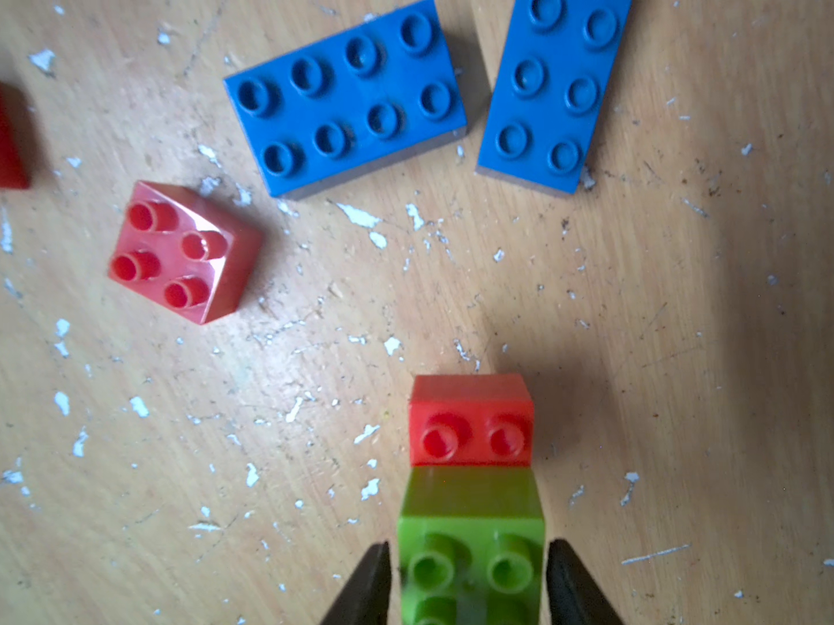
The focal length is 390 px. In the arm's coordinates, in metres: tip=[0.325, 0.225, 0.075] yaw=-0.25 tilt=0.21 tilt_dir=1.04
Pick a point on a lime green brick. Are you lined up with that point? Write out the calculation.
Lime green brick: at (472, 515)
Where the gripper would land: (460, 564)
Gap right in the image ≈ 0.002 m
Gap up in the image ≈ 0.021 m
Image right, in the arm's axes = (cos(yaw), sin(yaw)) = (cos(-0.25), sin(-0.25)) = (0.969, -0.247)
Image up, in the arm's axes = (-sin(yaw), cos(yaw)) = (0.247, 0.969)
Move = gap right · image right + gap up · image up = 0.002 · (0.969, -0.247) + 0.021 · (0.247, 0.969) = (0.007, 0.020) m
Target = tip + move = (0.325, 0.225) + (0.007, 0.020) = (0.332, 0.245) m
Length of the move = √(0.007² + 0.020²) = 0.021 m
Lined up (within 0.02 m)? 0.021 ≥ 0.02, so no
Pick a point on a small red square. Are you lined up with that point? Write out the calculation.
Small red square: at (188, 251)
Where the gripper would land: (460, 564)
Gap right in the image ≈ -0.081 m
Gap up in the image ≈ 0.068 m
Image right, in the arm's axes = (cos(yaw), sin(yaw)) = (cos(-0.25), sin(-0.25)) = (0.969, -0.247)
Image up, in the arm's axes = (-sin(yaw), cos(yaw)) = (0.247, 0.969)
Move = gap right · image right + gap up · image up = -0.081 · (0.969, -0.247) + 0.068 · (0.247, 0.969) = (-0.062, 0.086) m
Target = tip + move = (0.325, 0.225) + (-0.062, 0.086) = (0.263, 0.311) m
Length of the move = √((-0.062)² + 0.086²) = 0.106 m
Lined up (within 0.02 m)? 0.106 ≥ 0.02, so no
